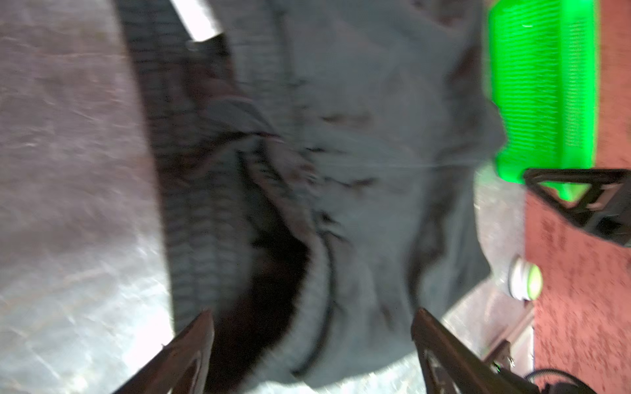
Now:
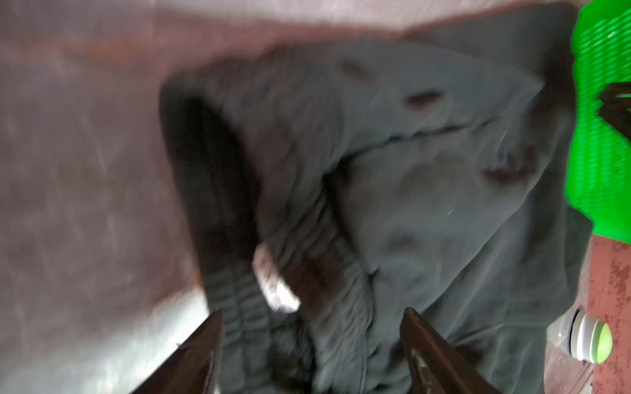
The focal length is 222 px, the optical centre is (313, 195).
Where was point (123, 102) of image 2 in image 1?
out of view
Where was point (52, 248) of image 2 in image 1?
[73, 87]
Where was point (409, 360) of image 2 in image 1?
on the gripper
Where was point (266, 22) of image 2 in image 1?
out of view
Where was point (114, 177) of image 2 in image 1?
[120, 45]
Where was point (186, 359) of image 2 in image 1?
on the gripper
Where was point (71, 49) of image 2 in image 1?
out of view
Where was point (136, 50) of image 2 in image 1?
out of view
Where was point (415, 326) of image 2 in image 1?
on the gripper
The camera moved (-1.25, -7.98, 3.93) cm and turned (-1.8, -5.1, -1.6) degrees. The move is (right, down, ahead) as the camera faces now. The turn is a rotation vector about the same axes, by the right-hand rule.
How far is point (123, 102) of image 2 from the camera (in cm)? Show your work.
In image 1: out of view, so can't triangulate
Depth by eye ≈ 9.4 cm
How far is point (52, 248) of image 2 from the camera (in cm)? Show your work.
In image 1: (73, 87)
Lens distortion: small
Without the rotation = (73, 87) rotated by (1.8, 5.1, 1.6) degrees = (112, 82)
Disparity in y = 82 - 248 = -166 px
Pixels from centre = 82 - 195 = -113 px
Depth = (focal length · move down - pixels from centre · move ahead) / disparity = (222 · (-7.98) - (-113) · 3.93) / (-166) = (-1771.56 - (-444.09)) / (-166) = -1327.47 / (-166) = 8.0 cm
